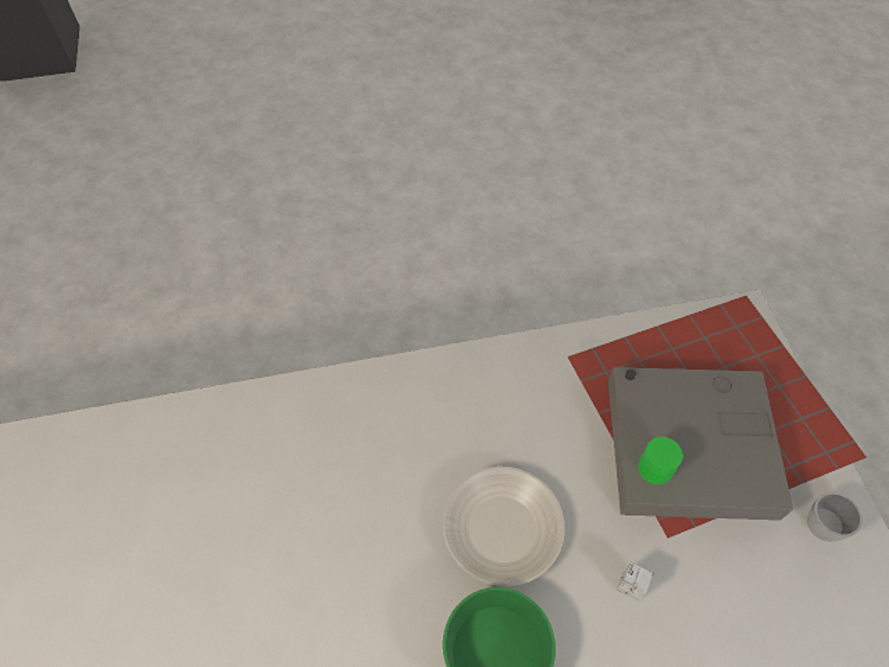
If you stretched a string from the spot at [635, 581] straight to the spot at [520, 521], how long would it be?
154 mm
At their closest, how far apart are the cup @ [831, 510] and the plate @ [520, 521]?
297 mm
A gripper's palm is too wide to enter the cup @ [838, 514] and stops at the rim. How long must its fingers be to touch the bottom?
35 mm
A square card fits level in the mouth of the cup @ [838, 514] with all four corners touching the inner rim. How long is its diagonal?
49 mm
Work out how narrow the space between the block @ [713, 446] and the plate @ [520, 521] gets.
75 mm
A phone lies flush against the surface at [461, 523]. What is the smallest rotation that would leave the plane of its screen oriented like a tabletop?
32 deg
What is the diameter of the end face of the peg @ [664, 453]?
42 mm
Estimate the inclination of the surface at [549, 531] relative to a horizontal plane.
35 deg
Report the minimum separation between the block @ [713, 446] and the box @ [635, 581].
72 mm
